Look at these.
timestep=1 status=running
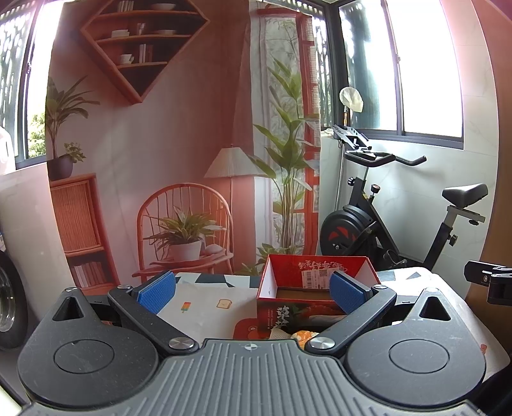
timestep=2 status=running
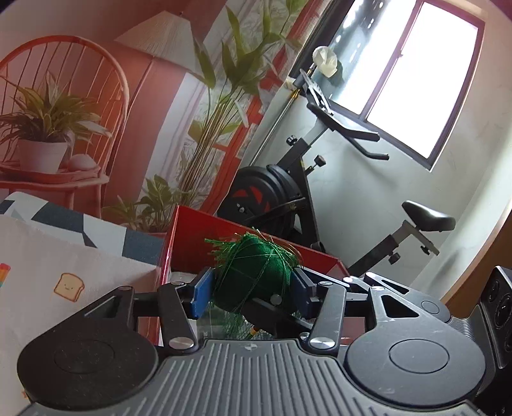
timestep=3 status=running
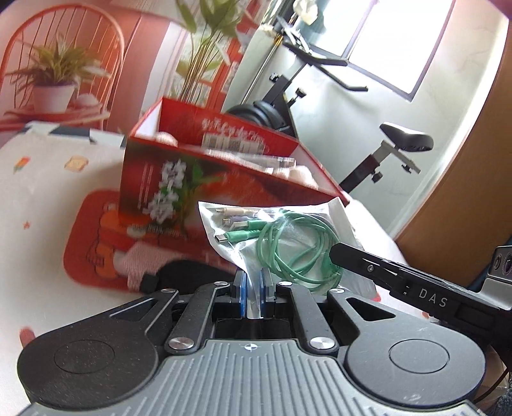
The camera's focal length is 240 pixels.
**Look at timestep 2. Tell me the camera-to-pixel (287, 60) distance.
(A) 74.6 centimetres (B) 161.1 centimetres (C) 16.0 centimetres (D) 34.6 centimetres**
A

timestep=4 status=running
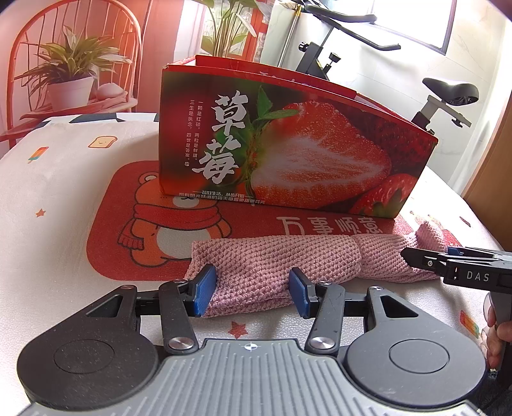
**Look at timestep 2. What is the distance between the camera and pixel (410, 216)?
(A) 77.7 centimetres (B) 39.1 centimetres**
A

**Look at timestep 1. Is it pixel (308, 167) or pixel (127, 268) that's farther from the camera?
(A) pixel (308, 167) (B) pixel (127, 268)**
A

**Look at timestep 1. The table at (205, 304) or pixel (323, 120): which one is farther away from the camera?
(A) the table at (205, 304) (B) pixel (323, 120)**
B

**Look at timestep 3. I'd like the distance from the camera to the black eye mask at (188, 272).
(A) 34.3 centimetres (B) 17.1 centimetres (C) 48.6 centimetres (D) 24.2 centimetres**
D

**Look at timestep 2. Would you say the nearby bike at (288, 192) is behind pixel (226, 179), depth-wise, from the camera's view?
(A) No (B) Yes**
B

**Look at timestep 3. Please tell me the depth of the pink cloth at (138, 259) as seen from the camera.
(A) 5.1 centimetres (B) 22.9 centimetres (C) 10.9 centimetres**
B

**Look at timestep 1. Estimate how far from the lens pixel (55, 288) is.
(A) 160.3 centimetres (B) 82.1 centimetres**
B

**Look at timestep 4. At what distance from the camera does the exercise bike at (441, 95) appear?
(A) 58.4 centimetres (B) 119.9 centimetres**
A

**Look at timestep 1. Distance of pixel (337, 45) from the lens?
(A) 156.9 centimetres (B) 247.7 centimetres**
A

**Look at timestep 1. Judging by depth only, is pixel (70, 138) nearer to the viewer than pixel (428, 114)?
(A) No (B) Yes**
B

